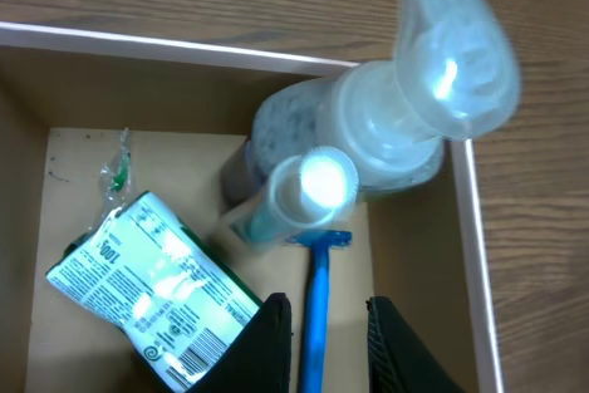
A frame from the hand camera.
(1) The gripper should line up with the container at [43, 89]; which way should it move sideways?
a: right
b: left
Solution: b
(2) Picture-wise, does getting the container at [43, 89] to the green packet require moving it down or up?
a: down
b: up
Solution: a
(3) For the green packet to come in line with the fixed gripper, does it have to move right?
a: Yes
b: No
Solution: a
